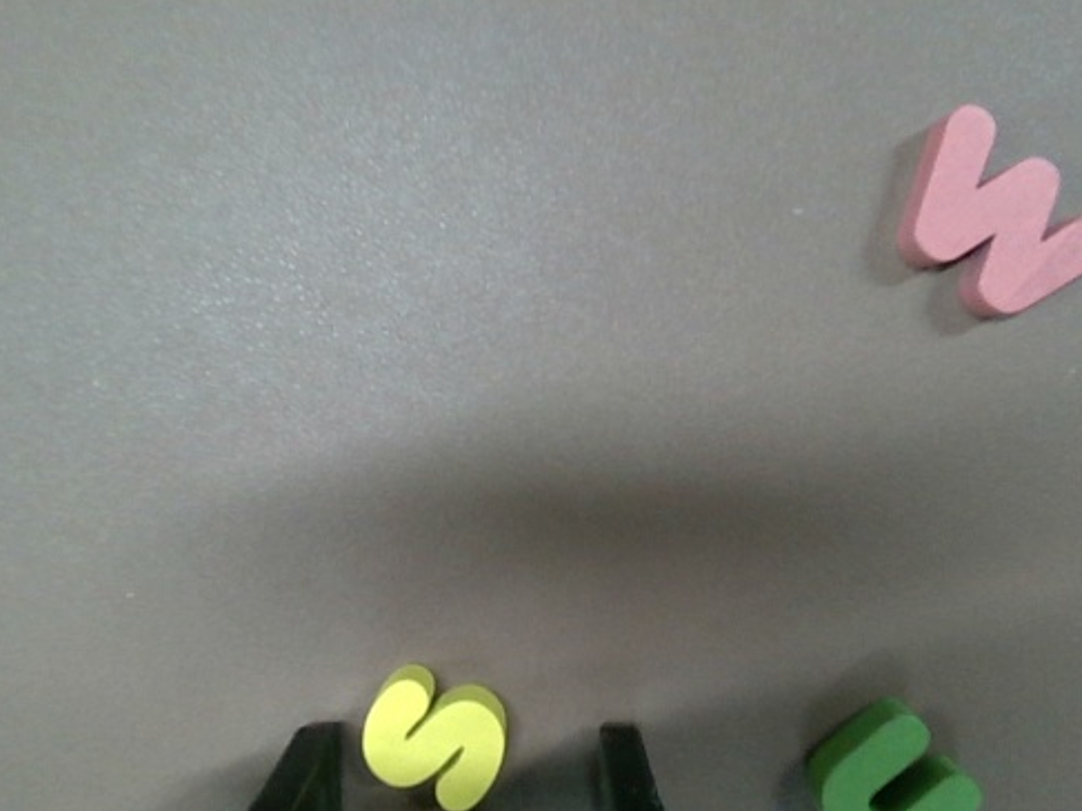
Query: Report the depth value at the yellow letters. (Unit: cm)
Result: 15 cm
Query: Measured side to side, is the yellow letters larger than 1.2 cm?
Result: yes
